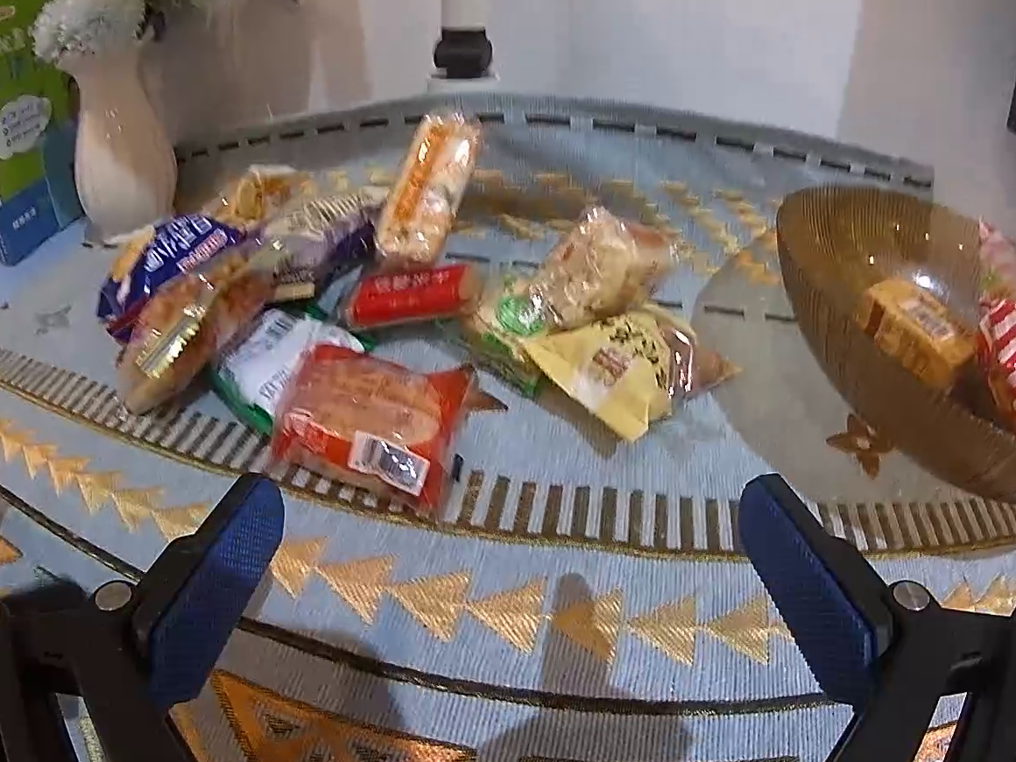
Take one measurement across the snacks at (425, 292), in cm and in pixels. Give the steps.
Real size ≈ 6.2 cm
Endpoints: (346, 304), (475, 286)
Size in the image = √((475 - 346)² + (304 - 286)²) = 130 px
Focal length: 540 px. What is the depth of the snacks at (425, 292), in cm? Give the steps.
Distance from the camera = focal length × real size / size in the image = 540 × 6.2 / 130 = 25.8 cm
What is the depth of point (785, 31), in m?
0.304
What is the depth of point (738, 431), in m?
0.226
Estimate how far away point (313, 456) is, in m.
0.190
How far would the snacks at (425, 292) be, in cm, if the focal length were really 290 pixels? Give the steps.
Distance from the camera = focal length × real size / size in the image = 290 × 6.2 / 130 = 13.8 cm
